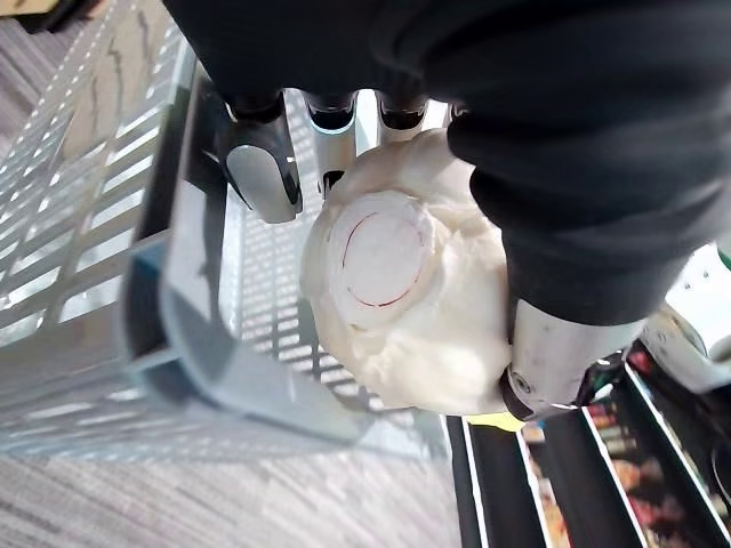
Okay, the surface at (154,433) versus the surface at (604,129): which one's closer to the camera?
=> In the comparison between the surface at (154,433) and the surface at (604,129), the closer to the camera is the surface at (604,129).
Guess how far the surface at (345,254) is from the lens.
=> Measured from the camera, the surface at (345,254) is 10.3 cm away.
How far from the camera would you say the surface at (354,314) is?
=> The image puts the surface at (354,314) at a depth of 10.0 cm.
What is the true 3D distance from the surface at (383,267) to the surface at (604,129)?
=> The surface at (604,129) lies at a distance from the surface at (383,267) of about 5.9 cm.
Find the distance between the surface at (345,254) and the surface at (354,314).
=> The distance of the surface at (345,254) from the surface at (354,314) is about 1.8 cm.
